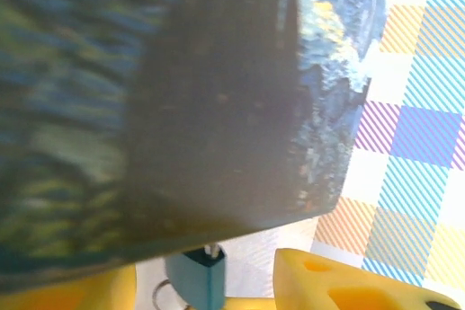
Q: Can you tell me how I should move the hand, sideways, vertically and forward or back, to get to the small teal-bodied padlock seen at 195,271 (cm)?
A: That's 0.2 cm left, 0.6 cm down and 0.3 cm forward.
